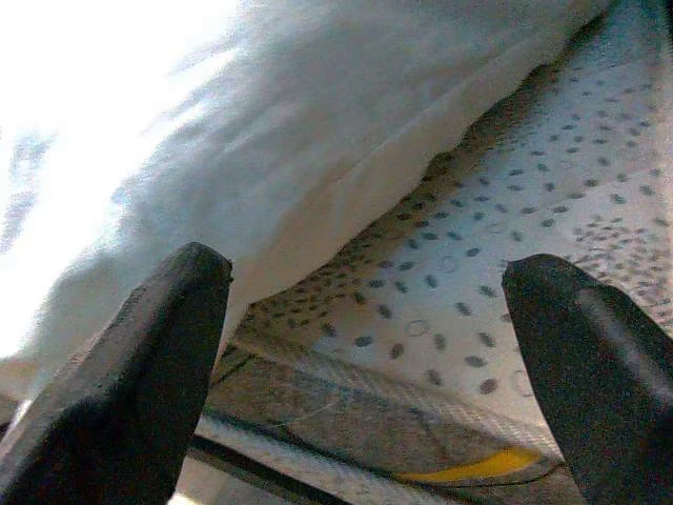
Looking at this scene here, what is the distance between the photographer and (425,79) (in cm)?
17.5

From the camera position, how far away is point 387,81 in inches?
6.22

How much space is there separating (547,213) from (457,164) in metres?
0.063

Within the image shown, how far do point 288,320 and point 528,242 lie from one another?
5.25 inches

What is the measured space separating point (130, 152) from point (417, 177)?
14.8 cm

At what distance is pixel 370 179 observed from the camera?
173mm

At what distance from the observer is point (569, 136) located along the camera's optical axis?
28.0cm

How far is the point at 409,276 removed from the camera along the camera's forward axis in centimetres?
22.7

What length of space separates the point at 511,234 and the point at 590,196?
2.15 inches

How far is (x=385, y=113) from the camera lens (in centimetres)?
16.2

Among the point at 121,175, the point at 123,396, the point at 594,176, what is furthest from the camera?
the point at 594,176

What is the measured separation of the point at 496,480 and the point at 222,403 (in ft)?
0.475

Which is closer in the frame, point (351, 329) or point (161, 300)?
point (161, 300)

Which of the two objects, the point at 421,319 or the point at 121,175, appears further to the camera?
the point at 421,319

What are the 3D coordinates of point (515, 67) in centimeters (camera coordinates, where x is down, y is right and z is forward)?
(-10.6, 10.3, 25.0)

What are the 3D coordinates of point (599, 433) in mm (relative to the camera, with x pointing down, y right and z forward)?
(29, 41, 69)

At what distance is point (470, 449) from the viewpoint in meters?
0.187

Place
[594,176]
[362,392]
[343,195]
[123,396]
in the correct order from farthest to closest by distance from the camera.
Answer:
[594,176] > [362,392] > [343,195] > [123,396]

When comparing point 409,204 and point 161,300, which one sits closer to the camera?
point 161,300

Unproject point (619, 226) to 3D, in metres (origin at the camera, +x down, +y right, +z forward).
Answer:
(-0.013, 0.149, 0.228)

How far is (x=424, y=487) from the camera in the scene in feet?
0.698

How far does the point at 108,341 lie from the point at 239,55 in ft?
0.297

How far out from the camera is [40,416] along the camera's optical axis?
54 mm
